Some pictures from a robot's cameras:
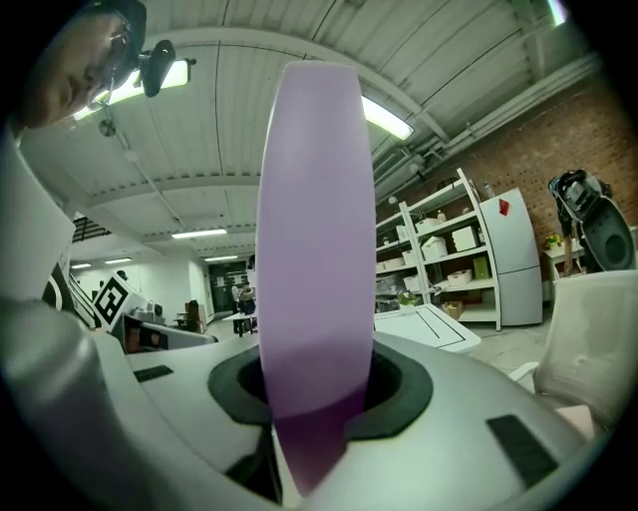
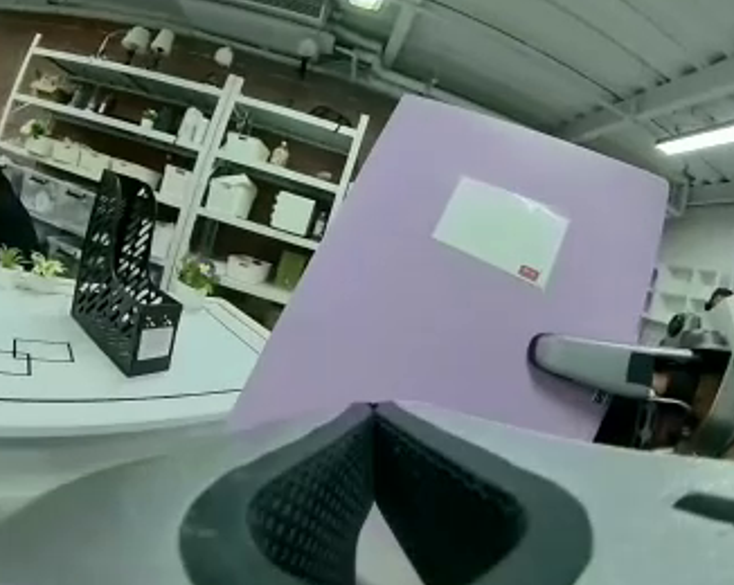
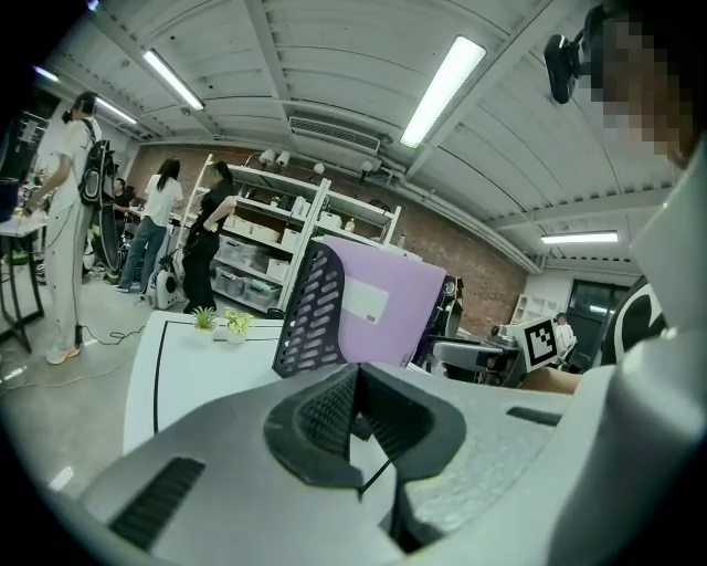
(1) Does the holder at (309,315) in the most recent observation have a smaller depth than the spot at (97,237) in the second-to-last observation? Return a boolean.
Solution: True
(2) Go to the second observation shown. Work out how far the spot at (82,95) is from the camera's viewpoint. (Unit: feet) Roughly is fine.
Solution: 7 ft
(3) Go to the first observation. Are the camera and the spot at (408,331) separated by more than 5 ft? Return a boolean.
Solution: False
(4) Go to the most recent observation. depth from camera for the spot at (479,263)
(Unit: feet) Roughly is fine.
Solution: 10 ft
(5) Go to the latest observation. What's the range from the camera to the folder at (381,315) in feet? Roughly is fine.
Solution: 1 ft
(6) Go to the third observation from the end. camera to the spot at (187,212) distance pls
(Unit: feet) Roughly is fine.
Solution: 9 ft
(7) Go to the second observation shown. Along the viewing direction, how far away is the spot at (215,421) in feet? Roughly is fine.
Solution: 2 ft
